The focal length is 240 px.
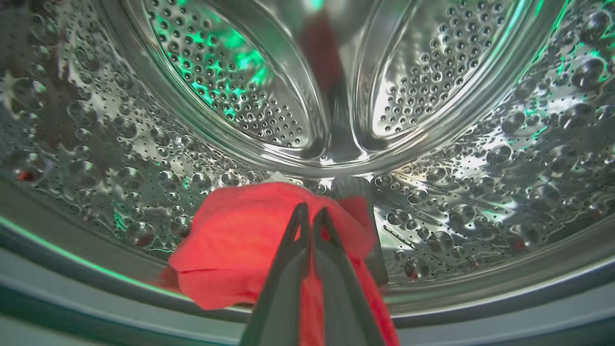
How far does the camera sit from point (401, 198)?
0.298 metres

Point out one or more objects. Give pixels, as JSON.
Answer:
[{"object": "steel drum", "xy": [456, 192]}]
